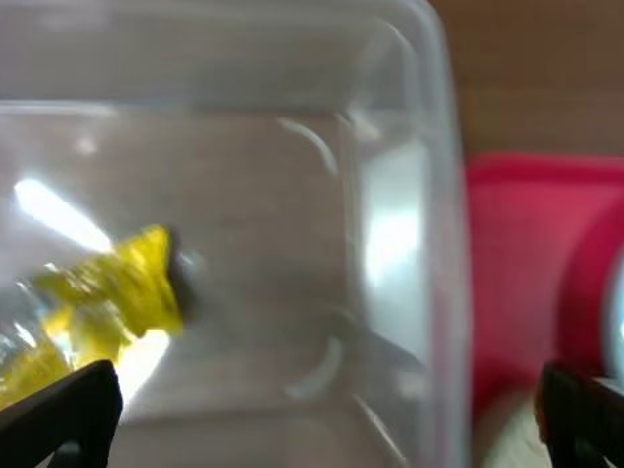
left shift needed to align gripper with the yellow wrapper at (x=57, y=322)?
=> yes
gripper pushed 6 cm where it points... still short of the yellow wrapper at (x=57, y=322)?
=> yes
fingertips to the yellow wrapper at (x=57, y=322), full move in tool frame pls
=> left by 12.8 cm / down by 5.5 cm / forward by 9.1 cm
